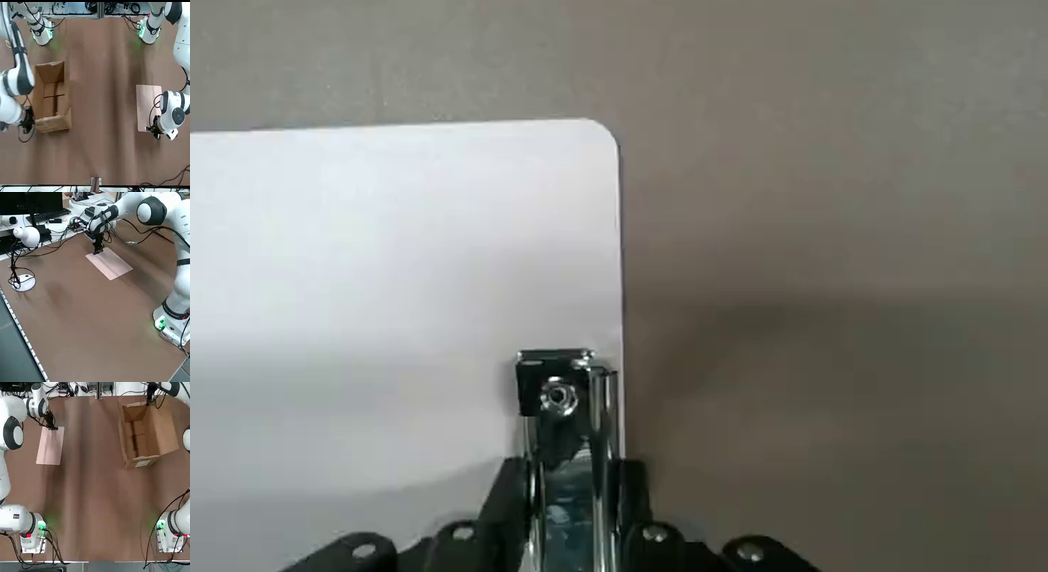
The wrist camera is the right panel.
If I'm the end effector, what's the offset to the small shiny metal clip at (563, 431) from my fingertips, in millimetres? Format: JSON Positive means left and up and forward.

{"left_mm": 3, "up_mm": 20, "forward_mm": -8}

